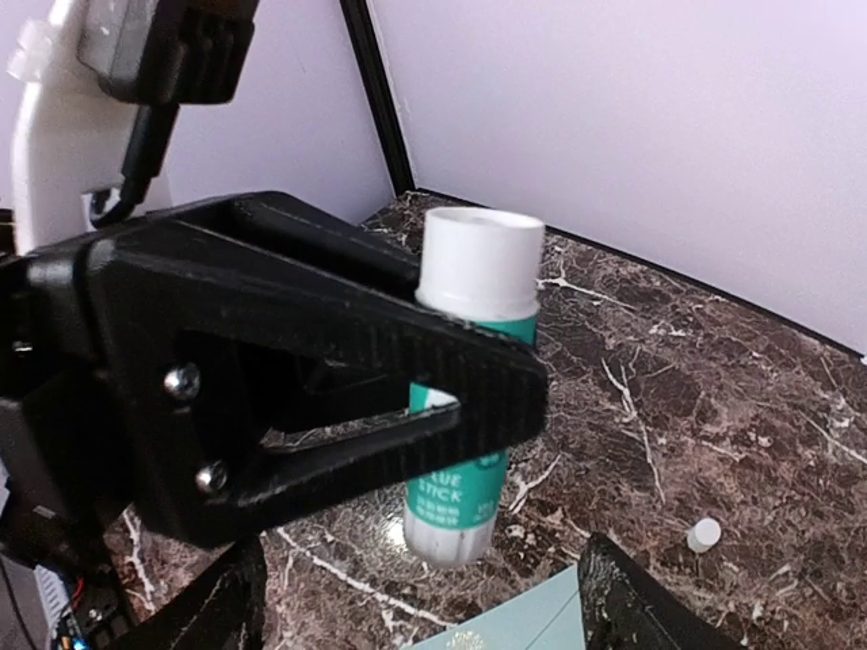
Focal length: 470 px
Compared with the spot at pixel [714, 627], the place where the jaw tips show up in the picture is higher.
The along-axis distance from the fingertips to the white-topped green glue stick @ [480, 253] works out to 0.01 meters.
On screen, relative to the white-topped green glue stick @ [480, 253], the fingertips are lower.
